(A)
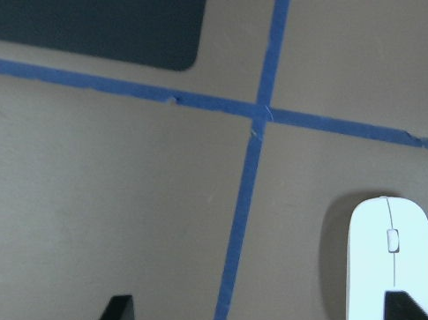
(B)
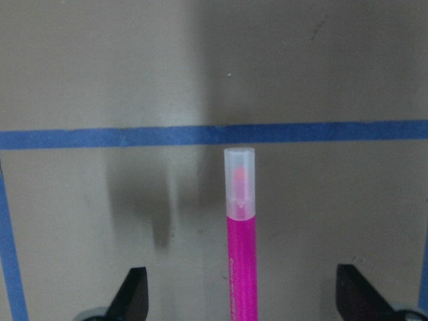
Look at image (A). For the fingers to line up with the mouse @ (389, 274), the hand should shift 9 cm to the right.
